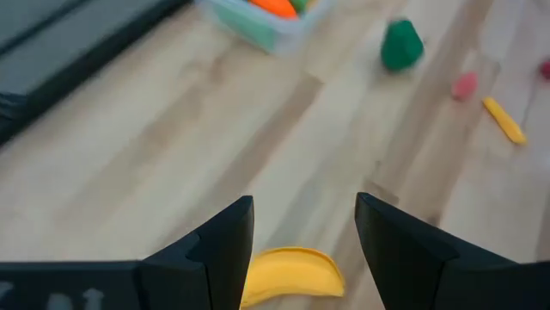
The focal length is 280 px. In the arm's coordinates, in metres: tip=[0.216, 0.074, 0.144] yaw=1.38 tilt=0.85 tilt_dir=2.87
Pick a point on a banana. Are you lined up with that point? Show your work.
Banana: pixel (290, 275)
Spot straight below the gripper: (275, 259)
Gap right in the picture ≈ 0.013 m
Gap up in the picture ≈ -0.013 m
Picture right, in the arm's axes = (cos(yaw), sin(yaw)) = (cos(1.38), sin(1.38)) = (0.190, 0.982)
Picture up, in the arm's axes = (-sin(yaw), cos(yaw)) = (-0.982, 0.190)
Move = gap right * picture right + gap up * picture up = 0.013 * (0.190, 0.982) + (-0.013) * (-0.982, 0.190) = (0.015, 0.010) m
Target = tip + move = (0.216, 0.074) + (0.015, 0.010) = (0.231, 0.084) m
Distance to move = sqrt(0.015^2 + 0.010^2) = 0.018 m
Lined up (within 0.02 m)? 0.018 < 0.02, so yes
